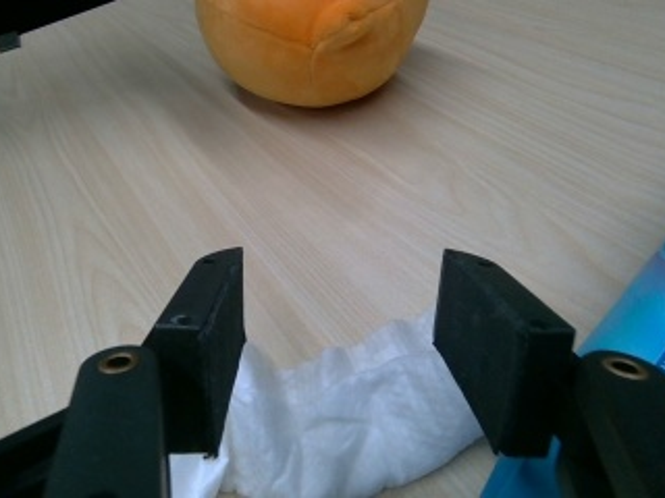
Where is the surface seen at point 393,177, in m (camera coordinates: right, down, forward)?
(0.033, -0.039, 0.249)

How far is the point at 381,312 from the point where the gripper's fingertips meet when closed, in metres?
0.084

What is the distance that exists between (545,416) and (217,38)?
10.04 inches

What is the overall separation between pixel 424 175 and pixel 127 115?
0.222 meters

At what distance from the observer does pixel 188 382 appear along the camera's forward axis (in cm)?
7.1

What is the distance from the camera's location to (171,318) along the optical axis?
71 mm

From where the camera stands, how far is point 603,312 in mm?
184

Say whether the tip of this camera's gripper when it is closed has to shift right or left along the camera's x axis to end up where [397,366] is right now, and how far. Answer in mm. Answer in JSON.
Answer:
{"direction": "right", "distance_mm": 22}

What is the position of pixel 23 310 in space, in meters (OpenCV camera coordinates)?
(-0.149, 0.030, 0.206)

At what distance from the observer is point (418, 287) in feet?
0.652

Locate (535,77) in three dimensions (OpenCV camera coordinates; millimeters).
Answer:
(131, -112, 304)

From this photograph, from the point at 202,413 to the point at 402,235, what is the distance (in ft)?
0.526

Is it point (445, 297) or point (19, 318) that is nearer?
point (445, 297)

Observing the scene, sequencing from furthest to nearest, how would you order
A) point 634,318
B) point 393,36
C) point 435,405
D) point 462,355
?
point 393,36 > point 435,405 > point 634,318 > point 462,355

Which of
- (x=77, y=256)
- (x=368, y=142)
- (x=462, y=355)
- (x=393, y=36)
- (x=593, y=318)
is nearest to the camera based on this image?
(x=462, y=355)

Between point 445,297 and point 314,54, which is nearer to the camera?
point 445,297

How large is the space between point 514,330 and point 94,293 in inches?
7.82

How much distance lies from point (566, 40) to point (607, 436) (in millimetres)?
351

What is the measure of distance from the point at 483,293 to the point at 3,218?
0.285 m

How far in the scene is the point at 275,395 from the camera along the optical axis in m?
0.159

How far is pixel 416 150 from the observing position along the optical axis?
0.263 m

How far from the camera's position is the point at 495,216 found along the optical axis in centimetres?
22.3

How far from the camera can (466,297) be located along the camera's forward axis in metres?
0.091

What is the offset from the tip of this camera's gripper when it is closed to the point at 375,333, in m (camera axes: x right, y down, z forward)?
(0.016, 0.026, 0.062)

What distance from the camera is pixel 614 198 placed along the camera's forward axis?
0.225 meters

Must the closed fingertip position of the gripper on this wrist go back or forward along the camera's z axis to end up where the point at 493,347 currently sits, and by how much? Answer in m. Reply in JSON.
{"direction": "back", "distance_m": 0.032}

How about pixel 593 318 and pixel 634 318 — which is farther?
pixel 593 318
